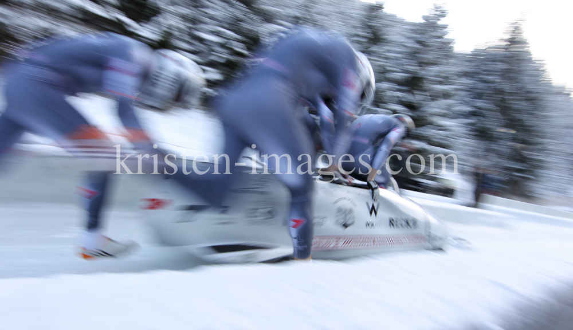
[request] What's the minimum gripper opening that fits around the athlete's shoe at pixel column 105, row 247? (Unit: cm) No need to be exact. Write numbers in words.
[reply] Eleven centimetres
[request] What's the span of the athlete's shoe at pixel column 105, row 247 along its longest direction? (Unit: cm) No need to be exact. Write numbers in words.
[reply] Thirty centimetres
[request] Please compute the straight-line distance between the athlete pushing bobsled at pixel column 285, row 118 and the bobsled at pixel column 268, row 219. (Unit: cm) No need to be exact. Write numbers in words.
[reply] Sixty centimetres
